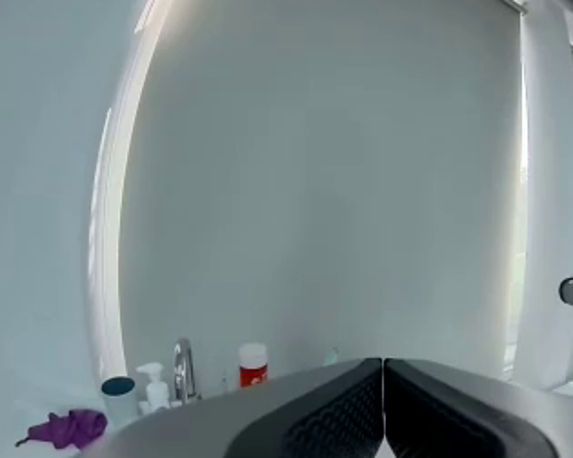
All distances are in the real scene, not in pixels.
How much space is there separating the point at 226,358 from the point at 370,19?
1.210 meters

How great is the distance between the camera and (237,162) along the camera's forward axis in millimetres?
791

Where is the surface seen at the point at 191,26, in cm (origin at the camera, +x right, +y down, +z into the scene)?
(-33.1, -60.2, 76.9)

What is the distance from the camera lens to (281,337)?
0.808m

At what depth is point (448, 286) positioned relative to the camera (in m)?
0.862

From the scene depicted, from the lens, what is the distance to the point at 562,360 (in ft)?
2.485

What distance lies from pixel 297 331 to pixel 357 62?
88.2 cm

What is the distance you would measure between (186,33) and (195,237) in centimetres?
60.4

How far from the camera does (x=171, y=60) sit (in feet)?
2.519

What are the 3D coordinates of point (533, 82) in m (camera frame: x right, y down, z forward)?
(1.146, -0.759, 0.873)

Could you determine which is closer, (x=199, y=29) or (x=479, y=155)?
(x=199, y=29)

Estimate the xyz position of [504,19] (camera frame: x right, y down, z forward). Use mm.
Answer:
(1000, -1115, 877)

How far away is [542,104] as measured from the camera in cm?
83.3

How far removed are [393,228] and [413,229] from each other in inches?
3.09

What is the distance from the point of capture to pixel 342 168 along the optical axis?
81.8 cm

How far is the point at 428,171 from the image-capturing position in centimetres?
84.6

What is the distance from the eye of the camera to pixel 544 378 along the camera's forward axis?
0.759 metres

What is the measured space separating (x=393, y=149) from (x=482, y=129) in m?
0.450

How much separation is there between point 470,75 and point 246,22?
2.882 ft
